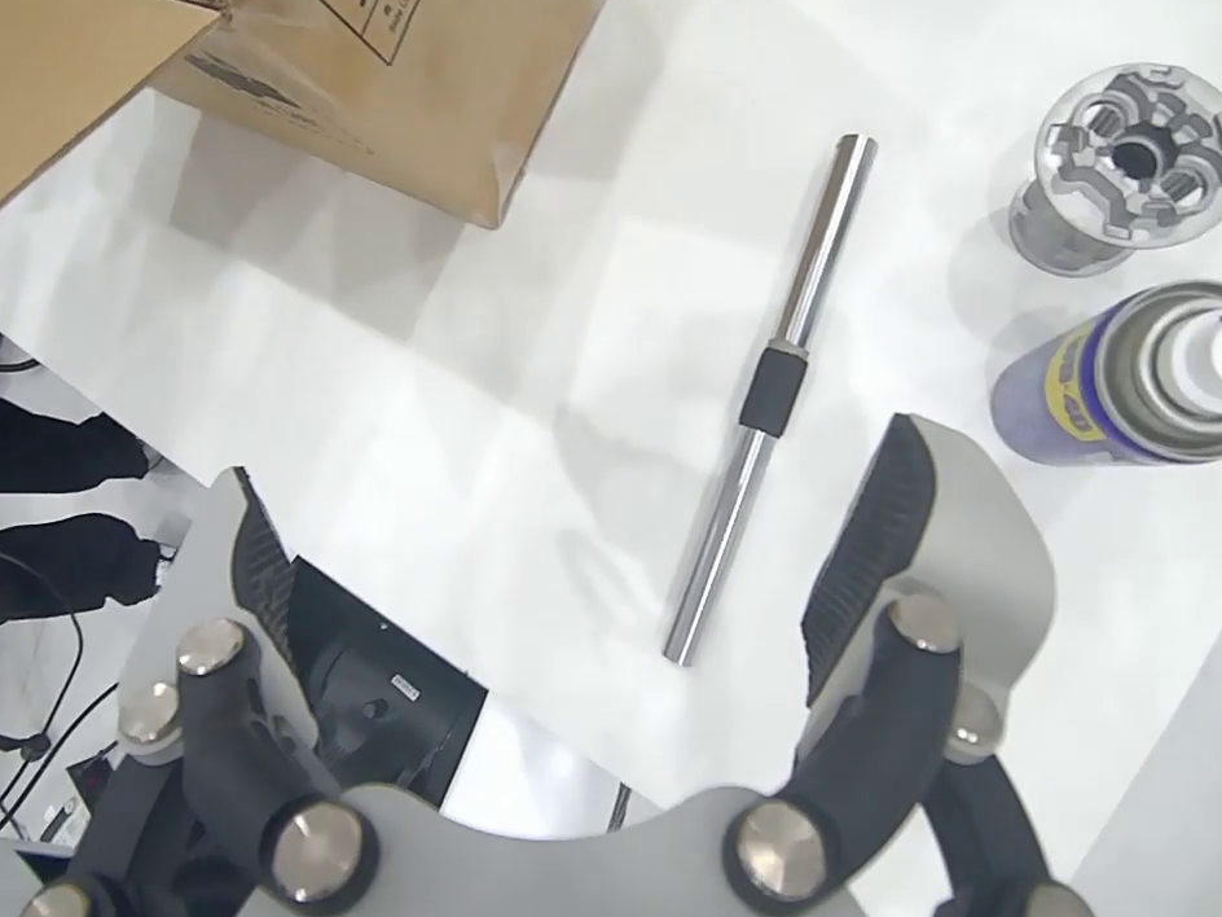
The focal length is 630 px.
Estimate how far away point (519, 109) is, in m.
0.292
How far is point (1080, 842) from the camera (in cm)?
21.5
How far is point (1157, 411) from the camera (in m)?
0.138
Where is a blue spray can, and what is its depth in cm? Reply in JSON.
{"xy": [1185, 371], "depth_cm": 13.0}
